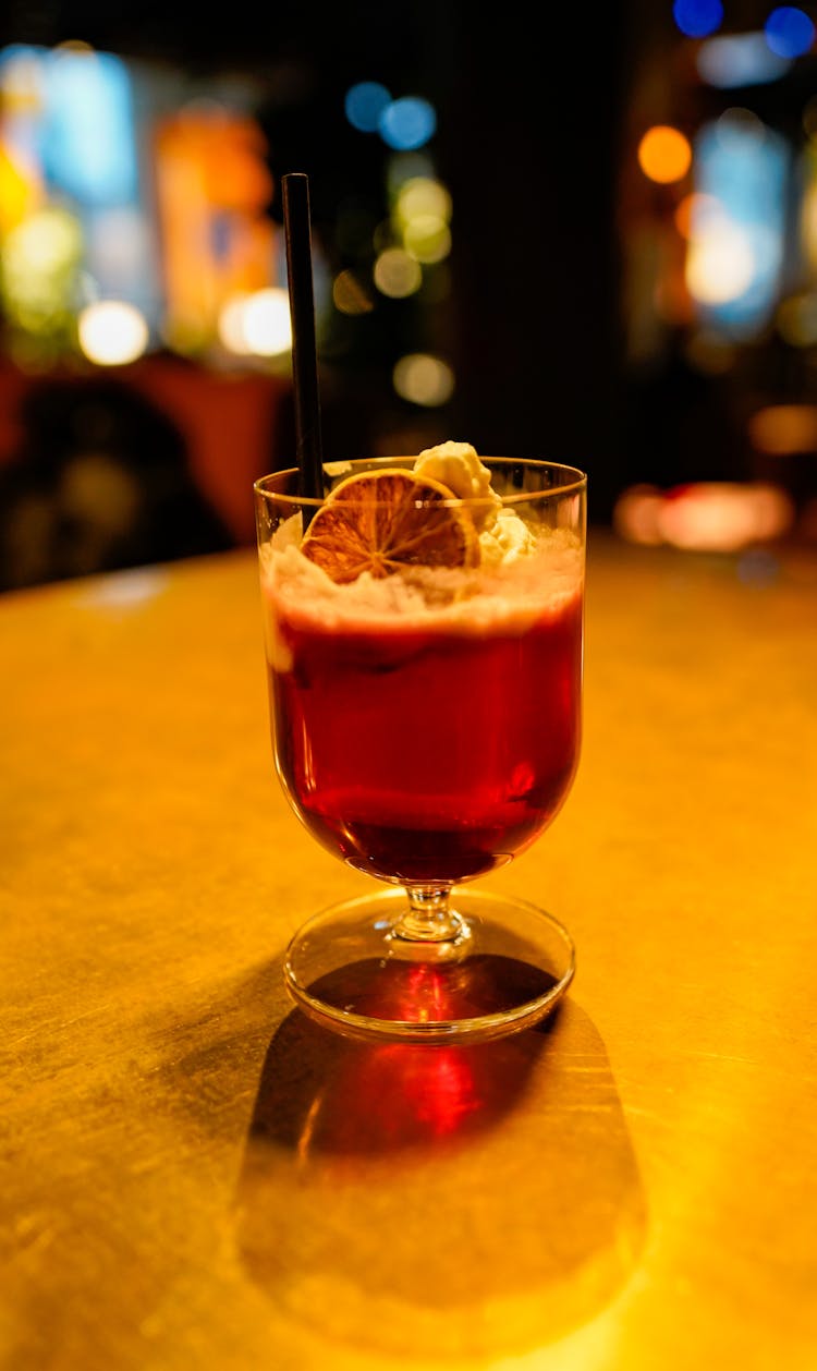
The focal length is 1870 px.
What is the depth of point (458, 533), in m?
0.429
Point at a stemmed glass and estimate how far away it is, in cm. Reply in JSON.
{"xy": [426, 737], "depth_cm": 45.0}
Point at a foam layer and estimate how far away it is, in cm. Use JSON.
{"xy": [419, 591], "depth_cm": 43.7}
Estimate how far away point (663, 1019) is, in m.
0.451
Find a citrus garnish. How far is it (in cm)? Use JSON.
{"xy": [390, 526], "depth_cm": 43.3}
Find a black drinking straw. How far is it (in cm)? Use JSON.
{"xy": [302, 334], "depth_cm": 47.5}
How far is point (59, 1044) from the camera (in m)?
0.449
